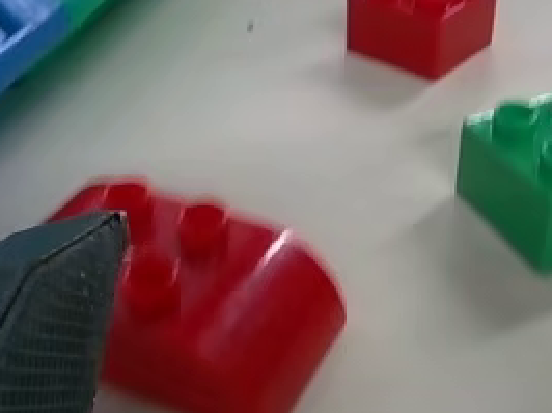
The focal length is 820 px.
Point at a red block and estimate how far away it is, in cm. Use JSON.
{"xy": [229, 316], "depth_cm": 12.9}
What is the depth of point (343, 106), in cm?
21.5
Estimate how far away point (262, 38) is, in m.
0.247
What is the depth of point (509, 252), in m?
0.167
